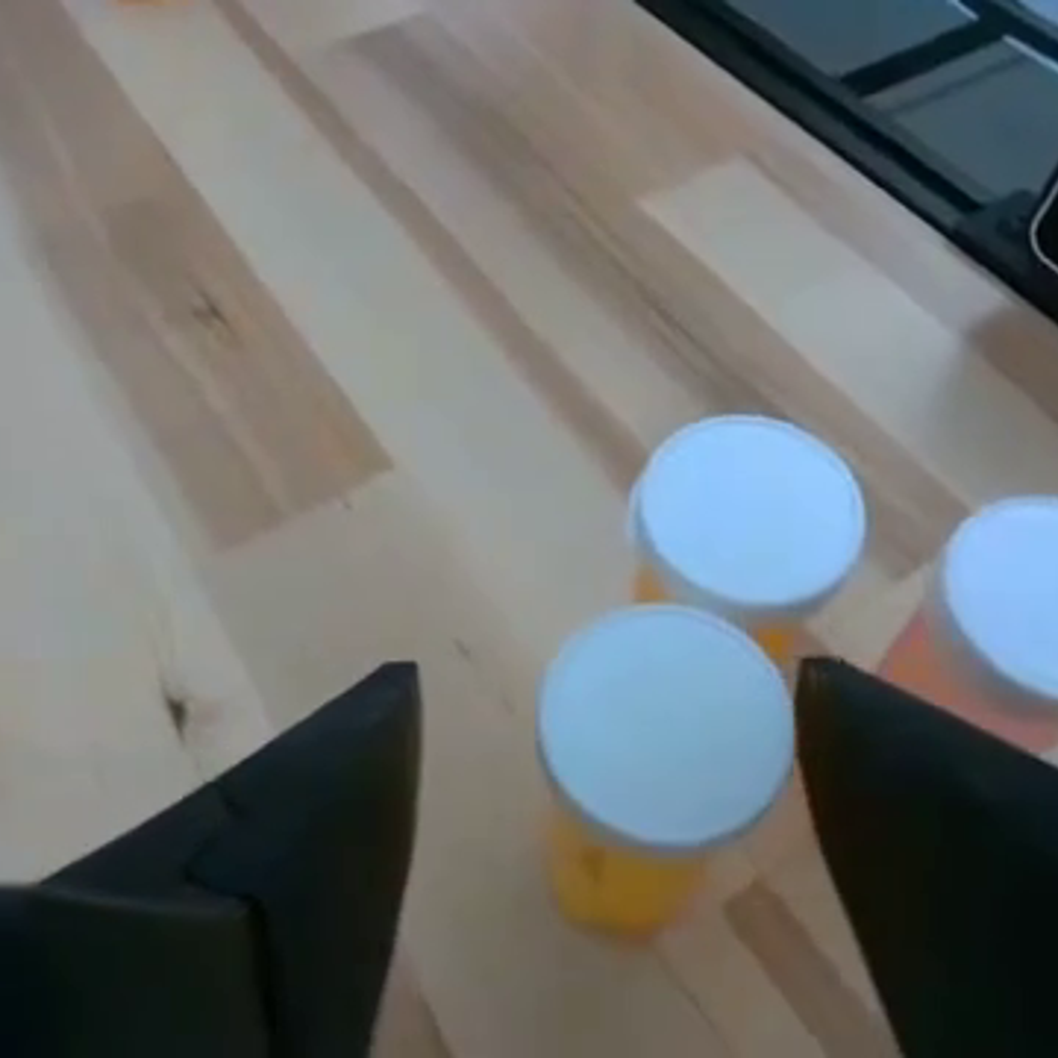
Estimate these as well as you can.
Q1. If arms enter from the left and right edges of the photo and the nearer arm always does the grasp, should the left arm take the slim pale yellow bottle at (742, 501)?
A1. no

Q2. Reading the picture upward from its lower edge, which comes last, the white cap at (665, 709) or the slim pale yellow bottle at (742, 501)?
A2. the slim pale yellow bottle

